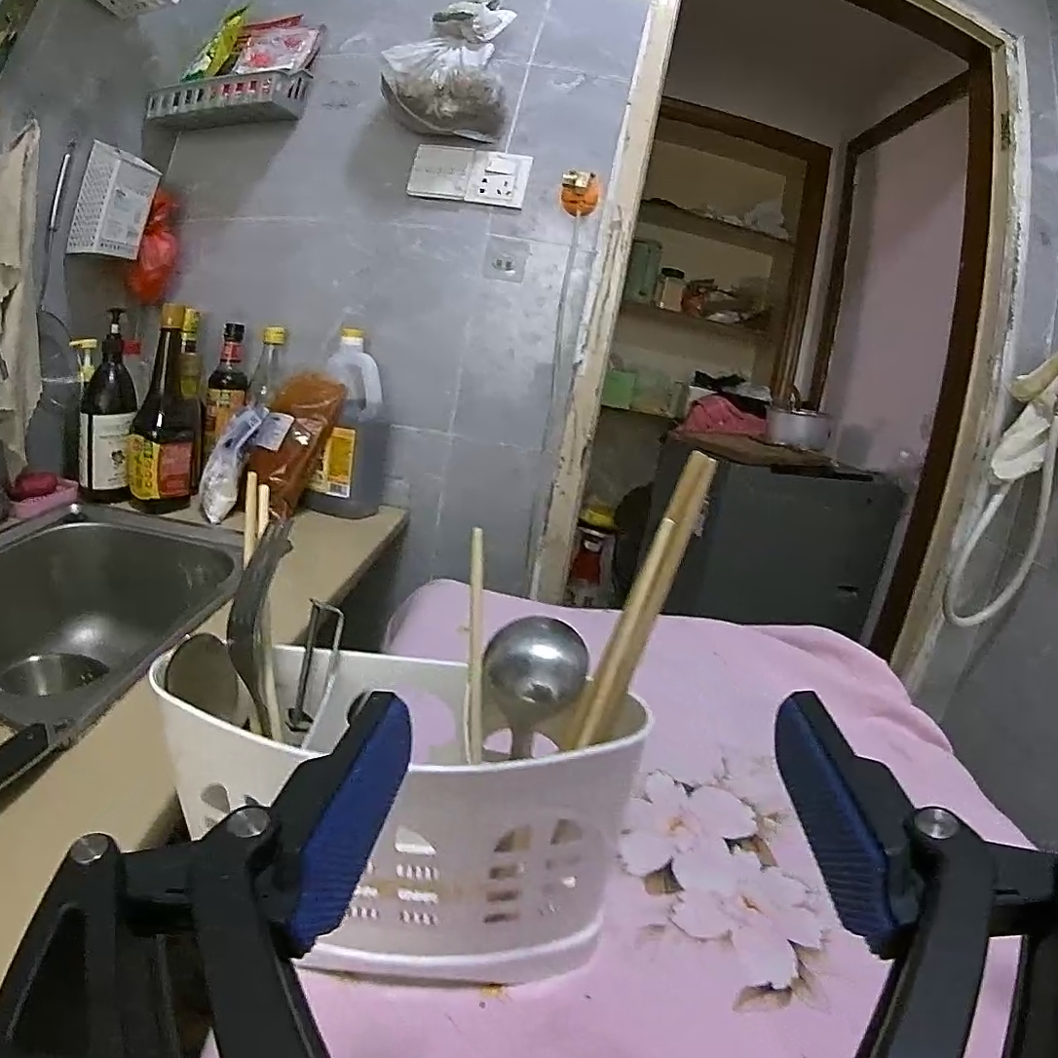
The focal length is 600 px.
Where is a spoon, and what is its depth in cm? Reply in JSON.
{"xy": [537, 660], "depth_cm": 24.0}
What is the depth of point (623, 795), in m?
0.209
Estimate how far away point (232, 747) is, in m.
0.161
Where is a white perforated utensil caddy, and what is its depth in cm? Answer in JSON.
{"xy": [483, 884], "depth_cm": 18.8}
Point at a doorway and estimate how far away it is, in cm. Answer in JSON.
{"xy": [824, 294], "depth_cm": 191.0}
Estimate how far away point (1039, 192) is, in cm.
75.7
